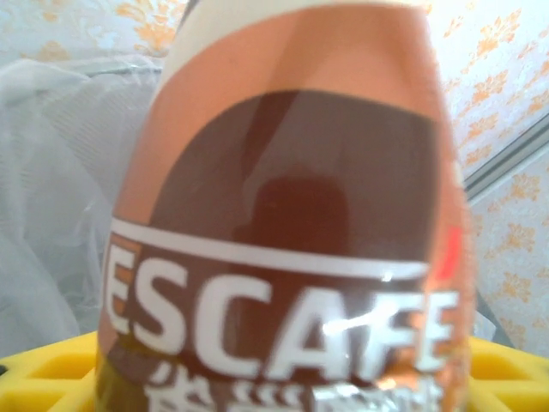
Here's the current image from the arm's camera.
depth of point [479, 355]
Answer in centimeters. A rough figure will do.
7 centimeters
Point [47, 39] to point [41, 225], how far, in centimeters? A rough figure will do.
14 centimeters
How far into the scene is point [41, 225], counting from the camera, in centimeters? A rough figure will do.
21 centimeters
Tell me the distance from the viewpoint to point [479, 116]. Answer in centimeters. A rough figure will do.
50 centimeters
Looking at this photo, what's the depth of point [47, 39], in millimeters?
241 millimeters
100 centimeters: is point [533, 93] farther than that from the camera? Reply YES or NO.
NO
